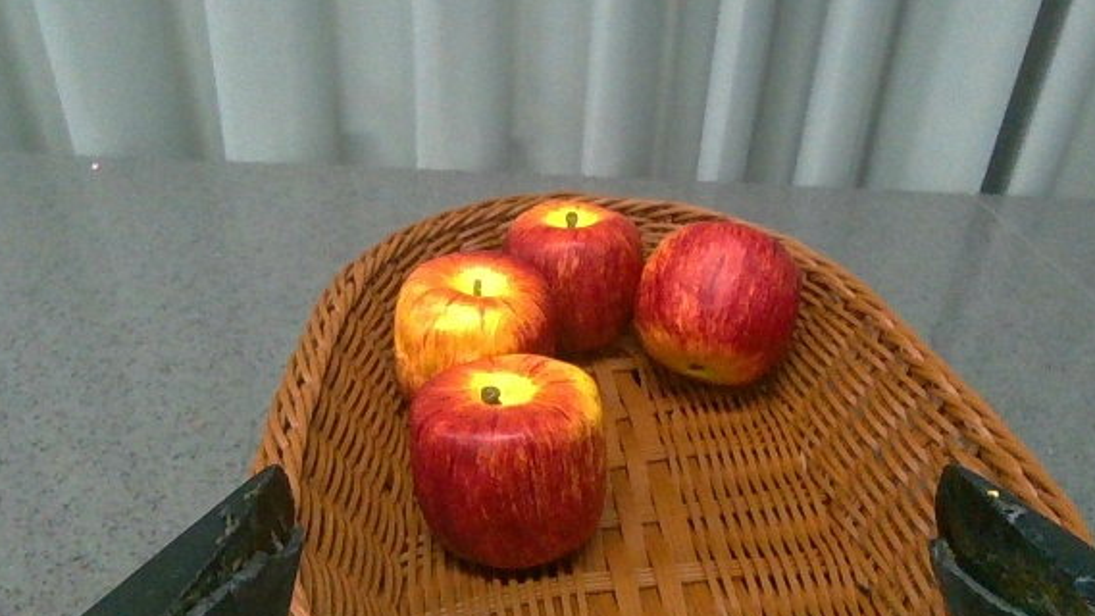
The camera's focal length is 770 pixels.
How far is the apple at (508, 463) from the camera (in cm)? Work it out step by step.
Actual size: about 7.0 cm
Edges: (499, 357), (518, 568)
Apparent size = sqrt((518 - 499)^2 + (568 - 357)^2) = 212 px
Distance from the camera = focal length * actual size / apparent size = 770 * 7.0 / 212 = 25.4 cm
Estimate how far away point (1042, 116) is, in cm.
62.7
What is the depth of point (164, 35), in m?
0.648
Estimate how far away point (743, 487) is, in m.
0.306
